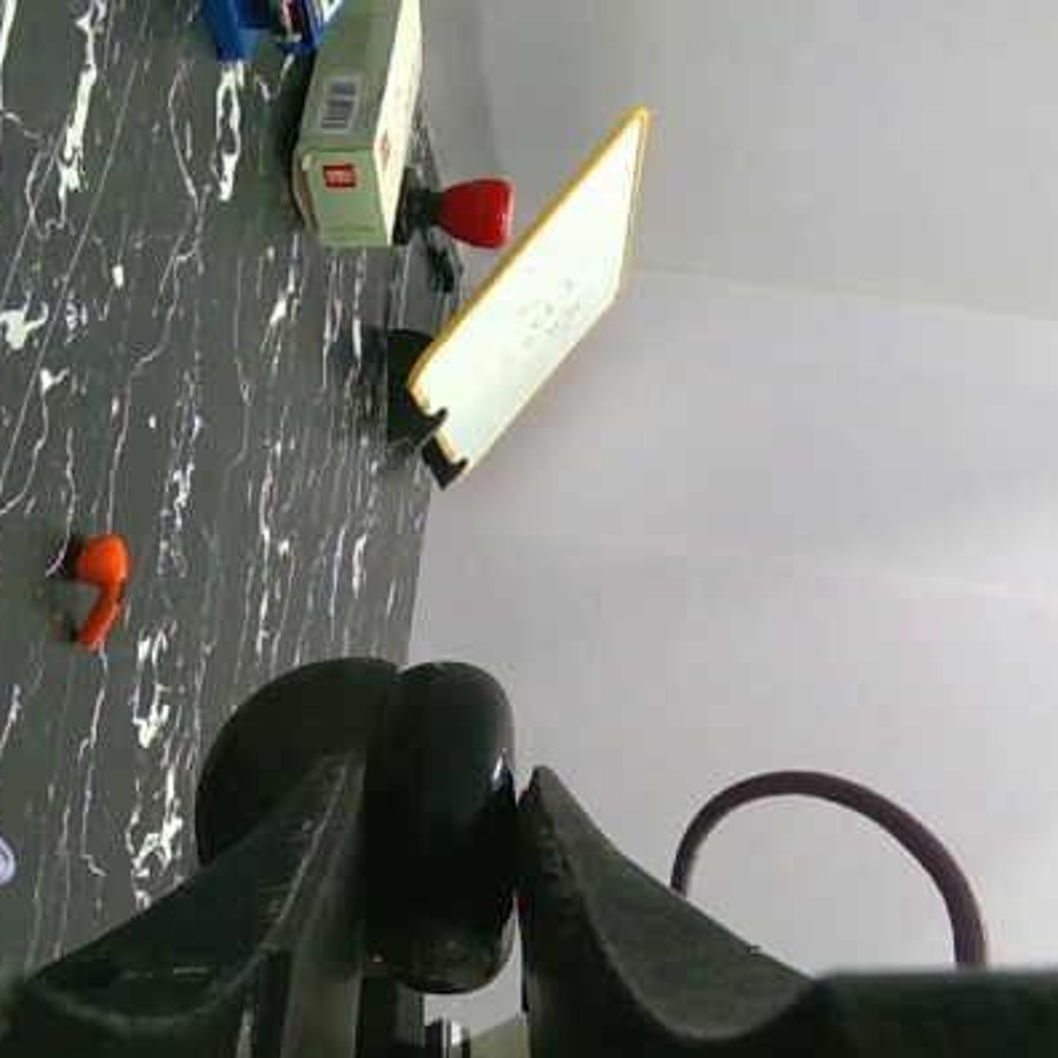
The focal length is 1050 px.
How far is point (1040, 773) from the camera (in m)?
0.852
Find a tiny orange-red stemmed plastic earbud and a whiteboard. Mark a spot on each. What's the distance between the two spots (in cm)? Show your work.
Tiny orange-red stemmed plastic earbud: pixel (102, 562), depth ≈ 28.9 cm
Whiteboard: pixel (559, 279), depth ≈ 69.5 cm
Difference in the image plane ≈ 27.7 cm
Depth difference = 69.5 − 28.9 = 40.6 cm
Straight-line distance = √(difference in the image plane² + depth difference²) = √(27.7² + 40.6²) = 49.1 cm
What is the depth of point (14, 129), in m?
0.237
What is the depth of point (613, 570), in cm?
91.3
